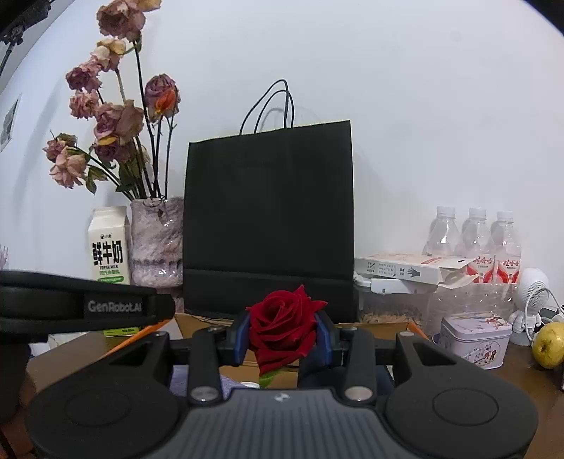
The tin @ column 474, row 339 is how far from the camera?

about 26.1 centimeters

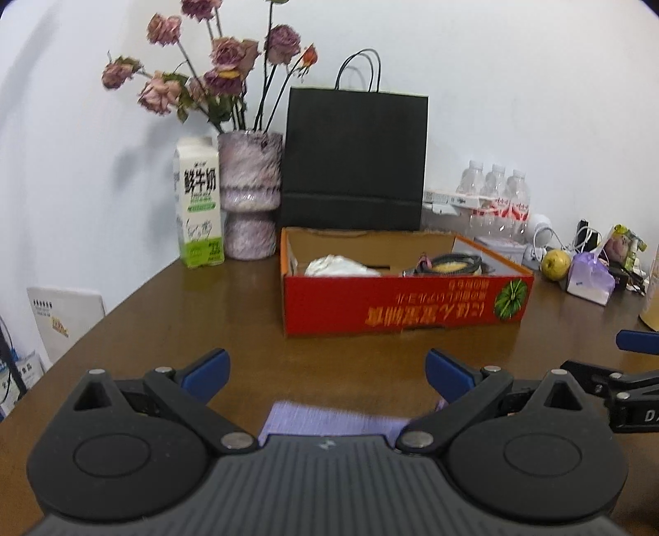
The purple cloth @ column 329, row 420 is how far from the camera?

about 20.3 centimeters

